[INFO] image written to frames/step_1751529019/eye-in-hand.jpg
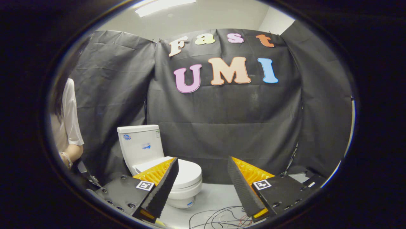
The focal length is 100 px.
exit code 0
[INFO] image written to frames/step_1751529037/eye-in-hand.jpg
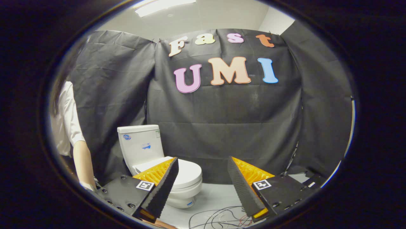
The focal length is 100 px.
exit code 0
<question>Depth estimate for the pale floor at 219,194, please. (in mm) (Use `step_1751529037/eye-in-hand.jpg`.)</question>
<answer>The depth of the pale floor at 219,194 is 639 millimeters.</answer>
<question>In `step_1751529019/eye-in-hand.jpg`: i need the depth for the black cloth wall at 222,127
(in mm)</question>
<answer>The black cloth wall at 222,127 appears at a camera distance of 845 millimeters.</answer>
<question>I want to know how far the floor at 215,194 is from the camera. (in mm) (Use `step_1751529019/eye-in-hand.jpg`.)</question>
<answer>The distance between the lens and the floor at 215,194 is 648 millimeters.</answer>
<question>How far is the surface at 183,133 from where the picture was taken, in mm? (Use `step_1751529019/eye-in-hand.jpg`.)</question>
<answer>The surface at 183,133 sits 937 millimeters from the camera.</answer>
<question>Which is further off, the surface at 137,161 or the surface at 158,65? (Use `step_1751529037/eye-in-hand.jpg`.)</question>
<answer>Comparing the surface at 137,161 with the surface at 158,65, the object at greater depth is the surface at 158,65.</answer>
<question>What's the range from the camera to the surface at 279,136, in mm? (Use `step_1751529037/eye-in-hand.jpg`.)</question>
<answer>The surface at 279,136 sits 704 millimeters from the camera.</answer>
